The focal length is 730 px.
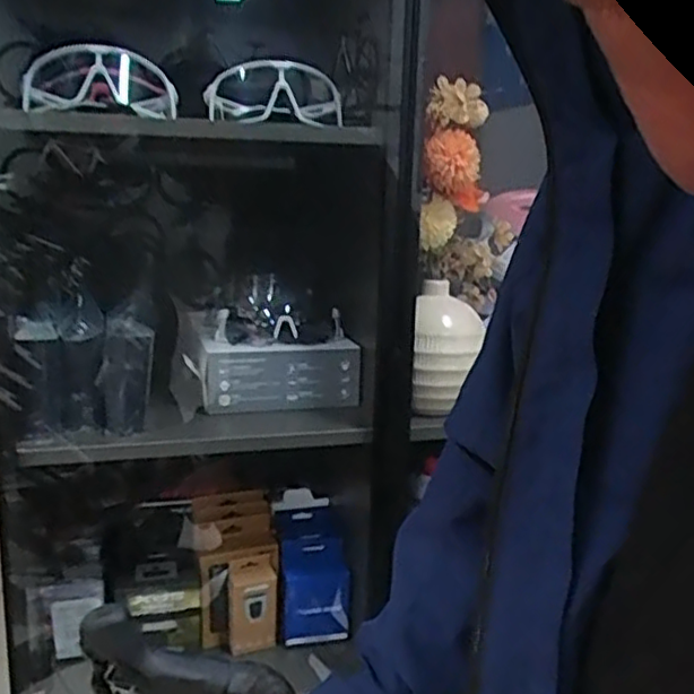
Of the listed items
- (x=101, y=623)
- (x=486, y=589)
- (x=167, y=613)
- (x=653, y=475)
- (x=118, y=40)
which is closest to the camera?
(x=653, y=475)

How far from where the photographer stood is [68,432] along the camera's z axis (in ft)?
2.397

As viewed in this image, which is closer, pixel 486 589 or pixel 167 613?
pixel 486 589

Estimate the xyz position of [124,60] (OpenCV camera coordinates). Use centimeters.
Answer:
(-22.2, -28.7, 73.6)

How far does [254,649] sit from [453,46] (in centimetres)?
73.4

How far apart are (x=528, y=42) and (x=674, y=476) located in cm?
17.8

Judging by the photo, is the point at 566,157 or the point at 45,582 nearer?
the point at 566,157

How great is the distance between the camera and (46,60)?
26.07 inches

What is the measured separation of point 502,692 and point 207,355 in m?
0.548

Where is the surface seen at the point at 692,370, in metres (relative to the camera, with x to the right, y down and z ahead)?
(0.124, 0.008, 0.263)

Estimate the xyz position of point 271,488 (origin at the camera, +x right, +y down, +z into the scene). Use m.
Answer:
(-0.110, 0.207, 1.072)

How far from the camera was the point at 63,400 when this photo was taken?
0.726 meters

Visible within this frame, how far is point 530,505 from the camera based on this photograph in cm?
32.9

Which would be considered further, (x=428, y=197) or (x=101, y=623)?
(x=428, y=197)

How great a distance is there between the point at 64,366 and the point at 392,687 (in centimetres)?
42.9

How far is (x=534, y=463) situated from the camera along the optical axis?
329 millimetres

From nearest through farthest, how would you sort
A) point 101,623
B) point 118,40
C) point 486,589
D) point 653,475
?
point 653,475, point 486,589, point 101,623, point 118,40

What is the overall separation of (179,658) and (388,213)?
461 mm

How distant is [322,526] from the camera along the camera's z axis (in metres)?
1.017

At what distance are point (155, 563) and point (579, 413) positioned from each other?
692 mm

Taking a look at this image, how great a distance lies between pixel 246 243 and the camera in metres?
1.347

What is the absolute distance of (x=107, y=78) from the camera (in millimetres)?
713

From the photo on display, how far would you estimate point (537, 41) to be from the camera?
0.951ft
